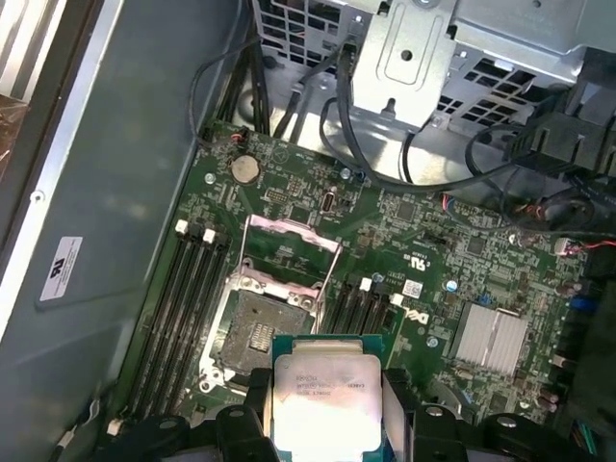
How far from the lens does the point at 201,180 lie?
28.4 cm

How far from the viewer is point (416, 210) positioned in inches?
11.23

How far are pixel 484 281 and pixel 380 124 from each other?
0.144 m

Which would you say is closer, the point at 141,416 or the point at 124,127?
the point at 124,127

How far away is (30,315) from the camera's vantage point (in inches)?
6.33

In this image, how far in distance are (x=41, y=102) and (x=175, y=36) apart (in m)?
0.087

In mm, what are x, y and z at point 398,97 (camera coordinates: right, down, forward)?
(50, -74, 205)

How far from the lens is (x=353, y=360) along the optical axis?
0.154 metres

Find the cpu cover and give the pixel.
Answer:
[294, 232]

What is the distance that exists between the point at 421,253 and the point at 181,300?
18.0 centimetres

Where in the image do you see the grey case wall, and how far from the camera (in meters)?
[126, 192], 0.206 meters

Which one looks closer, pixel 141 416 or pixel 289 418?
pixel 289 418

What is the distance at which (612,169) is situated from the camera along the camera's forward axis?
0.212m

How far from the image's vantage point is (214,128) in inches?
11.24

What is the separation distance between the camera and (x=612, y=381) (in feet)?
0.770

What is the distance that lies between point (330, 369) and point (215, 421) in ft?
0.184

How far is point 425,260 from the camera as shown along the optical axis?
11.18 inches

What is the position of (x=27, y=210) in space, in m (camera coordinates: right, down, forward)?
(-0.099, -0.009, 0.134)

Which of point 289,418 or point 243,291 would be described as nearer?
point 289,418
